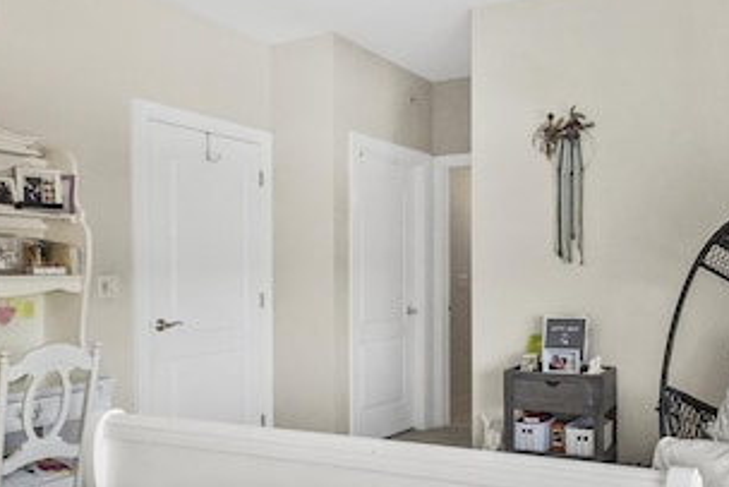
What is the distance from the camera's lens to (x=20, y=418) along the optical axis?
2.81 metres

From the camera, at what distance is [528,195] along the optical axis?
3499 mm

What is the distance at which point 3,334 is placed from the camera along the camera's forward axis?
331cm

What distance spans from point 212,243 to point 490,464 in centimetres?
300

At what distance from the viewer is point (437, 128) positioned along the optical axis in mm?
5127

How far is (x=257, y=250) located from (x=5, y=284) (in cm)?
156

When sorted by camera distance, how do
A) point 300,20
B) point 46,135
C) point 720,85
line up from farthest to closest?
point 300,20, point 46,135, point 720,85

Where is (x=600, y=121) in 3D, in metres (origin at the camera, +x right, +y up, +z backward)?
(1.19, 0.61, -3.25)

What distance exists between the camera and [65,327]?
3.41 metres

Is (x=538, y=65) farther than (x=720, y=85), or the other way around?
(x=538, y=65)

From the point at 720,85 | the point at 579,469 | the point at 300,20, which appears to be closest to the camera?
the point at 579,469

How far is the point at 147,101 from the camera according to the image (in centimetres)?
383

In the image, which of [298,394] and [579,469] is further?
[298,394]

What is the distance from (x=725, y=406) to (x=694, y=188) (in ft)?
3.39

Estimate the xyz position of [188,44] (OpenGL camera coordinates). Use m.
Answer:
(-0.92, 1.09, -4.06)

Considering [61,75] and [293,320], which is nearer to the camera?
[61,75]

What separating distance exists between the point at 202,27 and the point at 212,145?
66cm

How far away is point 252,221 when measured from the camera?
14.3ft

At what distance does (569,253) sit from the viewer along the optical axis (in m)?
3.32

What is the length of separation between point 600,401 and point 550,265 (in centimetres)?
77

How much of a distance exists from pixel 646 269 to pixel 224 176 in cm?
245

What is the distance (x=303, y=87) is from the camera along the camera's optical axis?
4399mm

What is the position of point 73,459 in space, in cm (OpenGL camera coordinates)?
(-107, -83, -290)
